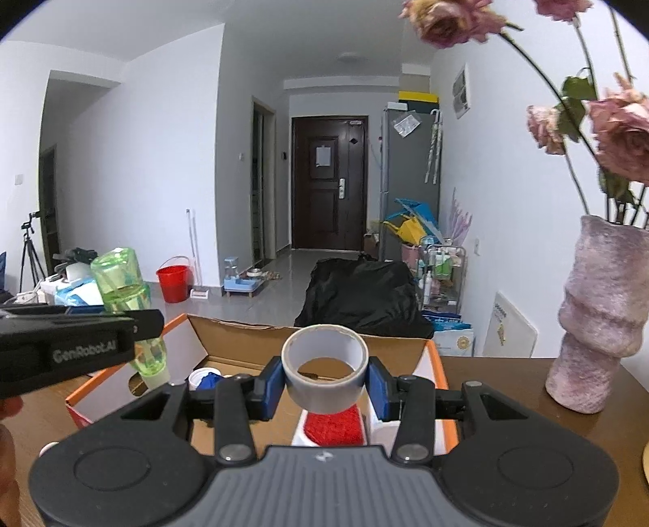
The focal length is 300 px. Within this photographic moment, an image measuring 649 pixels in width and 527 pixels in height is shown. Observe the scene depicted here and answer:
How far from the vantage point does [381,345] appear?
1.121 feet

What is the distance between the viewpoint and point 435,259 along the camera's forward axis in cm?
165.0

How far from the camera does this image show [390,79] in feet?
11.164

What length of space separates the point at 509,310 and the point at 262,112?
3.550 metres

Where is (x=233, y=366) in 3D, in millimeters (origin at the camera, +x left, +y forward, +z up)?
(126, 389, -100)

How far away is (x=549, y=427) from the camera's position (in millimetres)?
54

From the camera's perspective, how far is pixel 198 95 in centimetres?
210.5

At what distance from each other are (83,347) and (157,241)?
3018 mm

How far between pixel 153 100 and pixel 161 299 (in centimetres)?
199.1

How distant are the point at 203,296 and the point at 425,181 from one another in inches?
90.36

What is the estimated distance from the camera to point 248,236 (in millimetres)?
3253

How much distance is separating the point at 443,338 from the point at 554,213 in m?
0.883

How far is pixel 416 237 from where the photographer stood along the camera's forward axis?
229.1 cm

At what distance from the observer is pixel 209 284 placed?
2691mm

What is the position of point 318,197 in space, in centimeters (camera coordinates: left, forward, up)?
(11.4, 440.5, 143.5)

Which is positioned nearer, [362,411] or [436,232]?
[362,411]

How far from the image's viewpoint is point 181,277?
2.529 meters

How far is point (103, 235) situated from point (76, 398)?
3.462 meters

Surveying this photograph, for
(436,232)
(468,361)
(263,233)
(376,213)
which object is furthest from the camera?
(376,213)

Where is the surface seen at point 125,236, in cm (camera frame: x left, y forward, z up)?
(211.9, 264.6, 59.6)

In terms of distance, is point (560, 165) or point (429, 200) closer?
point (560, 165)

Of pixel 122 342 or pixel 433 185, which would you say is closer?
pixel 122 342

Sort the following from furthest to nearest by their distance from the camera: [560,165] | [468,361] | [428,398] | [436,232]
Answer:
[436,232]
[560,165]
[468,361]
[428,398]
